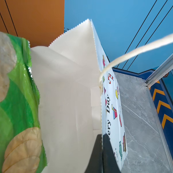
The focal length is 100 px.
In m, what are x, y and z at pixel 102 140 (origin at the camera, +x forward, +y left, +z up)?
(0.081, -0.014, -0.042)

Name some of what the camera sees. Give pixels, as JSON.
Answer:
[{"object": "white paper bag", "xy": [69, 89]}]

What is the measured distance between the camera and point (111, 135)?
113mm

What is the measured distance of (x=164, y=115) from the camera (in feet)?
1.633

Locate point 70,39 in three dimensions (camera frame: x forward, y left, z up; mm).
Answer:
(110, 16, 48)

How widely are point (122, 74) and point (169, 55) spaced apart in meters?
0.278

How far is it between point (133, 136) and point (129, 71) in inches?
14.47

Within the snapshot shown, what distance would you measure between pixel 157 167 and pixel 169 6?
597 mm

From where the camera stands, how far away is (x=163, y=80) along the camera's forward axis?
1.757 feet

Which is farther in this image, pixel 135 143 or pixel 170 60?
pixel 170 60

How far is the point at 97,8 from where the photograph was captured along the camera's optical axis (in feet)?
1.206

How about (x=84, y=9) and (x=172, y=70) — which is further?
(x=172, y=70)

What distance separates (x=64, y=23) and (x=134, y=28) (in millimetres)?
303

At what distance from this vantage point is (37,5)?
394 mm

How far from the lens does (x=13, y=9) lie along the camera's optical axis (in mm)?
417

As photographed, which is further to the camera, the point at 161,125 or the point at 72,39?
the point at 161,125

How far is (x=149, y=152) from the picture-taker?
38.1cm

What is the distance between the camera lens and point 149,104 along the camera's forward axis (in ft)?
1.689
